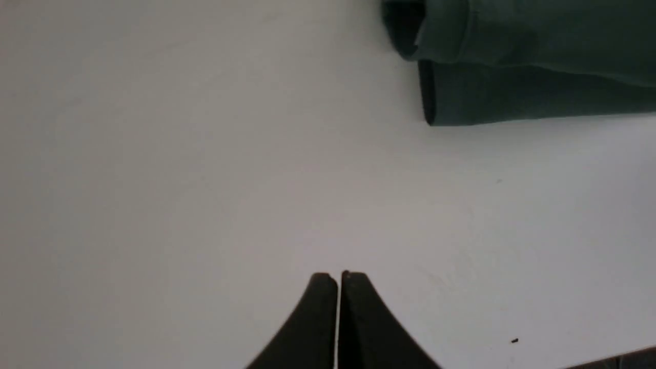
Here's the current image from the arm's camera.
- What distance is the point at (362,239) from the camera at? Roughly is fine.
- 12 in.
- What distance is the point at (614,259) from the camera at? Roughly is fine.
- 13 in.
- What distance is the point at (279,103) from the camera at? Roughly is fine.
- 12 in.
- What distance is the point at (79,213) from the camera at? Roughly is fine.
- 12 in.
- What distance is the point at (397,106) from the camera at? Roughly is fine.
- 13 in.
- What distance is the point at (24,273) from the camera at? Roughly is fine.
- 12 in.
